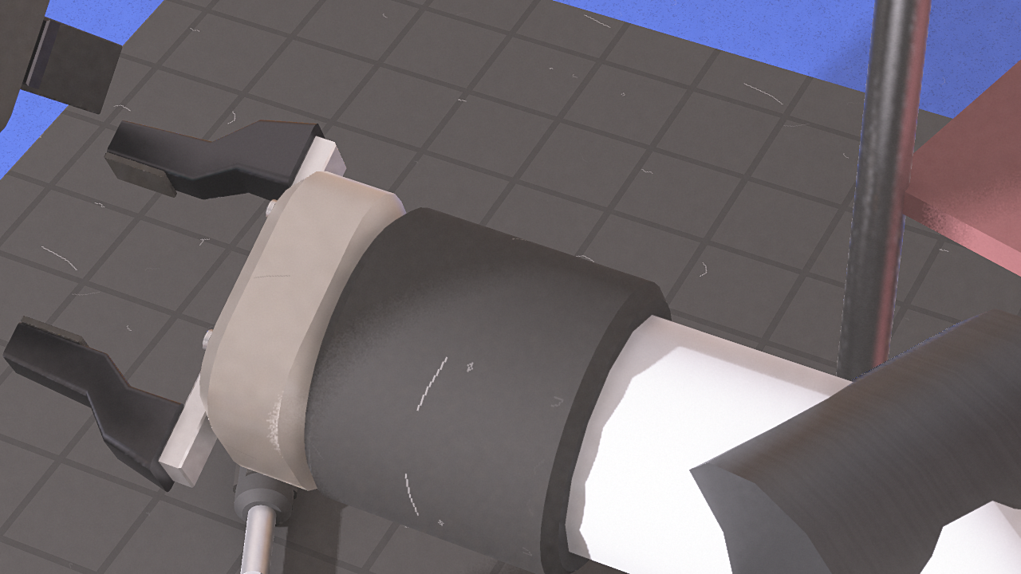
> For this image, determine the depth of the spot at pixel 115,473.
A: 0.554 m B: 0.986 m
B
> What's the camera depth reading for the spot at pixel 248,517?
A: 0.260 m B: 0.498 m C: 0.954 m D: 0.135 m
C
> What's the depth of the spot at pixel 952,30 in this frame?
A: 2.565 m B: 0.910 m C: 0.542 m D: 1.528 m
A
